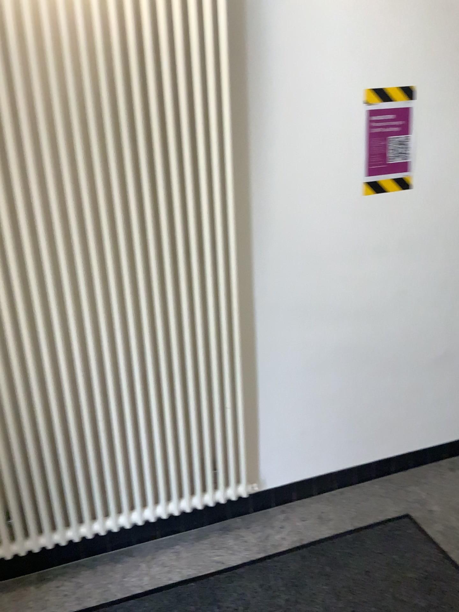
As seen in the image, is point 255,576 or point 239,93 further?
point 255,576

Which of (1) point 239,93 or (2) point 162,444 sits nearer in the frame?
(1) point 239,93

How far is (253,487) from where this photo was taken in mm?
2074

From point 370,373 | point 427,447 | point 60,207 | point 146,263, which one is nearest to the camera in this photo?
point 60,207

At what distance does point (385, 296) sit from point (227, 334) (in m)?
0.69

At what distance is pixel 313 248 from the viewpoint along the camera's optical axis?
1.89 m

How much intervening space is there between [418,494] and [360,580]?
56cm

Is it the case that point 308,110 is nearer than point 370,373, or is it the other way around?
point 308,110

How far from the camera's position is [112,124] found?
1527 mm

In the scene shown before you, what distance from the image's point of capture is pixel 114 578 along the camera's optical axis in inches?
72.4

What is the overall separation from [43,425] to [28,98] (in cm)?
103

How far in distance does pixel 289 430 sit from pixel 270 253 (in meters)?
0.75

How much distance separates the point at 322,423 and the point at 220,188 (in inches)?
42.6

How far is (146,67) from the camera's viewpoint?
149 centimetres

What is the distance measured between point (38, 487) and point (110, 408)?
0.37m

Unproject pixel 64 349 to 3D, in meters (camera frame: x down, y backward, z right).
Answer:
(0.16, -1.68, -0.54)

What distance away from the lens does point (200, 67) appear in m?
1.54

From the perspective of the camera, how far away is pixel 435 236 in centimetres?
204

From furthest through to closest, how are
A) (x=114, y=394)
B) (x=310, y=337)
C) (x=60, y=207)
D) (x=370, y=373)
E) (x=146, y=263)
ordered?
(x=370, y=373), (x=310, y=337), (x=114, y=394), (x=146, y=263), (x=60, y=207)

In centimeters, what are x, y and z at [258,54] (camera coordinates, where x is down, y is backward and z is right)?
(-79, -164, 10)

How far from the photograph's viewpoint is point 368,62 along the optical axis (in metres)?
1.76

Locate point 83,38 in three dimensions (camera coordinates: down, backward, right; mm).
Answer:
(-745, -1453, -413)

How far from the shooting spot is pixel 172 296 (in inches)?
67.8
